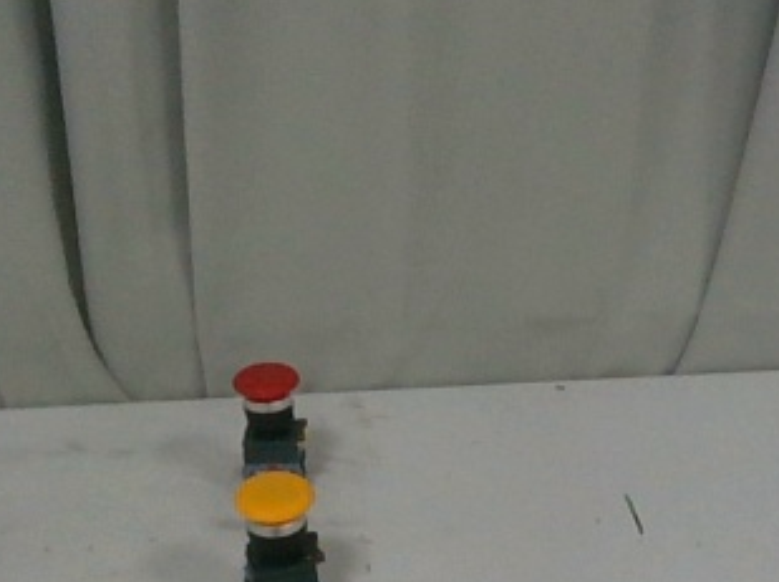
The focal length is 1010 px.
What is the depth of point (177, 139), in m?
0.593
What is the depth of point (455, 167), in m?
0.606
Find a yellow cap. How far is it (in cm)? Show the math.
Location: (273, 500)
Opposite edges: (235, 498), (311, 498)
Apparent size = 311 - 235 = 76 px
Real size ≈ 3.6 cm
Distance = focal length × real size / apparent size = 1010 × 3.6 / 76 = 47.8 cm
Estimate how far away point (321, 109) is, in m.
0.580
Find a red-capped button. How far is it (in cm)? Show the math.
Location: (260, 381)
Opposite edges: (233, 382), (298, 382)
Apparent size = 298 - 233 = 65 px
Real size ≈ 3.7 cm
Distance = focal length × real size / apparent size = 1010 × 3.7 / 65 = 57.5 cm
